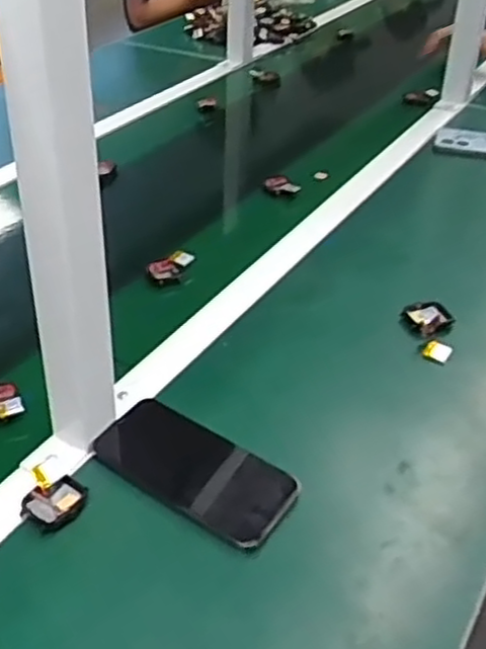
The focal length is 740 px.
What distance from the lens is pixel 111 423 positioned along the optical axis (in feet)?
2.010

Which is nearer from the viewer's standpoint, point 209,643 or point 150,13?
point 209,643

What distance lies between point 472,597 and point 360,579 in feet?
0.237

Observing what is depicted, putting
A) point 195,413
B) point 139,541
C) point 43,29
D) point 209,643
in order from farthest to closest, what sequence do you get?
point 195,413
point 139,541
point 209,643
point 43,29

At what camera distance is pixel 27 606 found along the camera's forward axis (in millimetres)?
483

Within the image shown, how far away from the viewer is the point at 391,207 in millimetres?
1006

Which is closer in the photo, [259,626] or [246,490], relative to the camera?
[259,626]

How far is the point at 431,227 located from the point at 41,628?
715 mm

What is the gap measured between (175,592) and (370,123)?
940 millimetres

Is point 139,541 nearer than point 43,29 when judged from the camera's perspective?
No

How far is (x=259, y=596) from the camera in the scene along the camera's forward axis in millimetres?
508

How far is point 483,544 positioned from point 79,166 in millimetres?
392

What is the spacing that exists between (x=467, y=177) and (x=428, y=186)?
5.2 cm

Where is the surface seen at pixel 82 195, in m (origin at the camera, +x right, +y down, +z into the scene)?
(-0.107, -0.086, 0.481)

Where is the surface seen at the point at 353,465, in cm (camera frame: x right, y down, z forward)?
(8.5, 10.9, 59.8)

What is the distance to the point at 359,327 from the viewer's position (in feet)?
2.302

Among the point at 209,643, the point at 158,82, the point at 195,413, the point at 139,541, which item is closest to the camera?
the point at 209,643

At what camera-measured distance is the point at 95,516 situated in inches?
21.61

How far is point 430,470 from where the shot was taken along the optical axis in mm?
613

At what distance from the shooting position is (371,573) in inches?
21.09

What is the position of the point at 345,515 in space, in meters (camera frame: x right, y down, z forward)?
(0.075, 0.140, 0.570)

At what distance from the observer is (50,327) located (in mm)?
540

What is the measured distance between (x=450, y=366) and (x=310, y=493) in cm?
21.1
